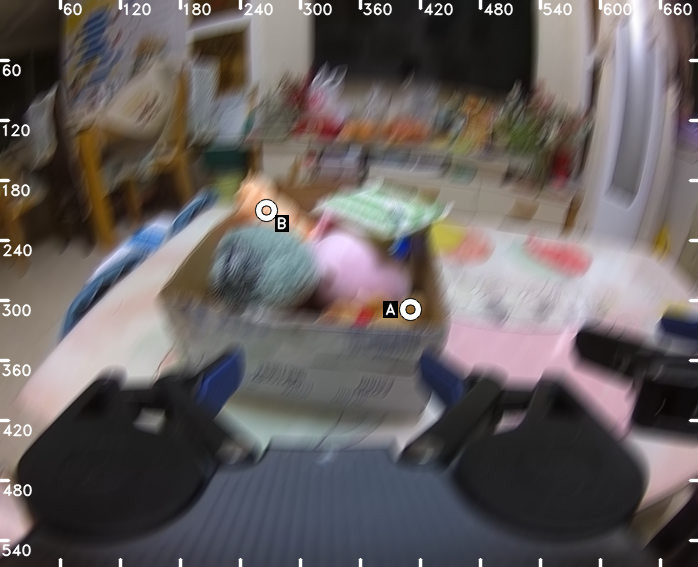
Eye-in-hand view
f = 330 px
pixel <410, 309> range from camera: 21 cm
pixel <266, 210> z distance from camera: 28 cm
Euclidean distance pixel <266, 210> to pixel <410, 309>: 15 cm
